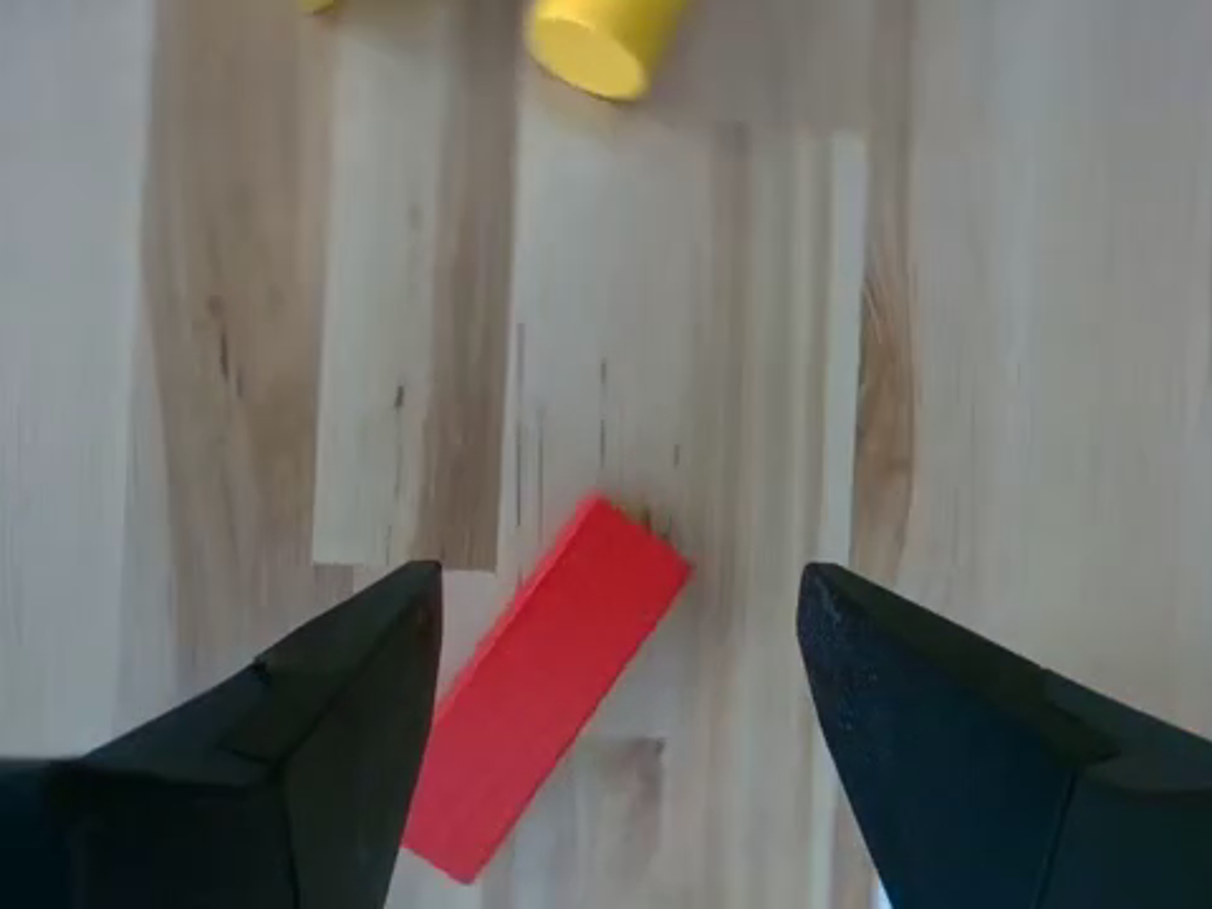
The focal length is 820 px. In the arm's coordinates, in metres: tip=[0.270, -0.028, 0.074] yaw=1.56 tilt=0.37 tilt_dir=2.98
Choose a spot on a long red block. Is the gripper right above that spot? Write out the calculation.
Long red block: pixel (597, 594)
Going straight down, the gripper lands at: (589, 554)
Error right in the picture: about 0.002 m
Error up in the picture: about -0.009 m
Picture right, in the arm's axes = (cos(yaw), sin(yaw)) = (cos(1.56), sin(1.56)) = (0.011, 1.000)
Picture up, in the arm's axes = (-sin(yaw), cos(yaw)) = (-1.000, 0.011)
Move = error right * picture right + error up * picture up = 0.002 * (0.011, 1.000) + (-0.009) * (-1.000, 0.011) = (0.009, 0.002) m
Goal = tip + move = (0.270, -0.028) + (0.009, 0.002) = (0.279, -0.026) m
Distance to move = sqrt(0.009^2 + 0.002^2) = 0.009 m
Lined up (within 0.02 m)? 0.009 < 0.02, so yes
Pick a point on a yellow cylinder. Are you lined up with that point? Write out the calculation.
Yellow cylinder: pixel (597, 39)
Going straight down, the gripper lands at: (589, 554)
Error right in the picture: about 0.002 m
Error up in the picture: about 0.111 m
Picture right, in the arm's axes = (cos(yaw), sin(yaw)) = (cos(1.56), sin(1.56)) = (0.011, 1.000)
Picture up, in the arm's axes = (-sin(yaw), cos(yaw)) = (-1.000, 0.011)
Move = error right * picture right + error up * picture up = 0.002 * (0.011, 1.000) + 0.111 * (-1.000, 0.011) = (-0.111, 0.003) m
Goal = tip + move = (0.270, -0.028) + (-0.111, 0.003) = (0.159, -0.025) m
Distance to move = sqrt((-0.111)^2 + 0.003^2) = 0.111 m
Lined up (within 0.02 m)? 0.111 >= 0.02, so no
